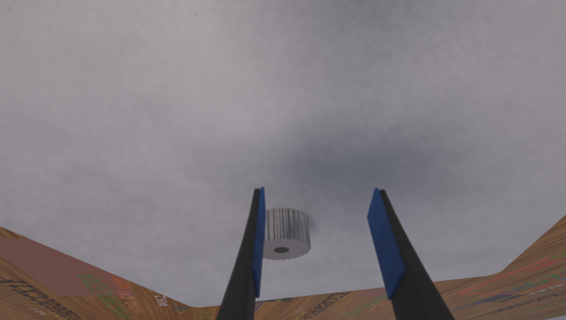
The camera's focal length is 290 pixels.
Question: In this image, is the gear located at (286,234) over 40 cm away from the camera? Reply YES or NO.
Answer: NO

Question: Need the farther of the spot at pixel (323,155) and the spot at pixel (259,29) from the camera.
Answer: spot at pixel (323,155)

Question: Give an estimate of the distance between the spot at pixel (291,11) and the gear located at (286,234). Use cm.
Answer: 13.4

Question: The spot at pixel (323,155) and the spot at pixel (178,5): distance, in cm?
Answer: 9.7

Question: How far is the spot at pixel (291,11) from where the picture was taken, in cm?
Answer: 9.7

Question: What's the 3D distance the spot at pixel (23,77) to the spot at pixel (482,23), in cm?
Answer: 17.1

